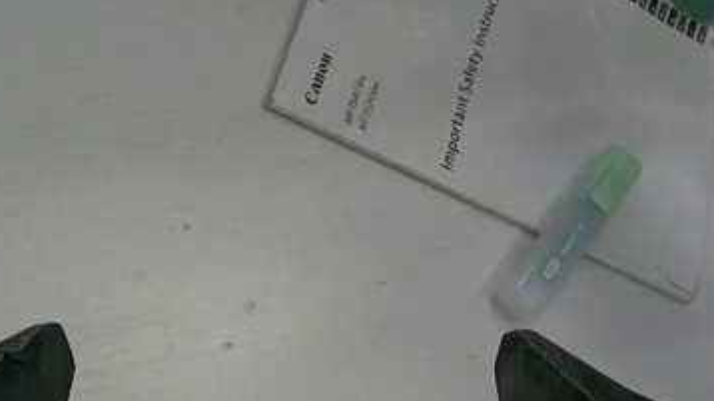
To keep a napkin apart from the spiral booklet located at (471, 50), which side of the photo, left or right, should it be placed on?
left

Would the right arm have the shorter reach to the spiral booklet, if arms stood at the photo's left and right edges?
yes

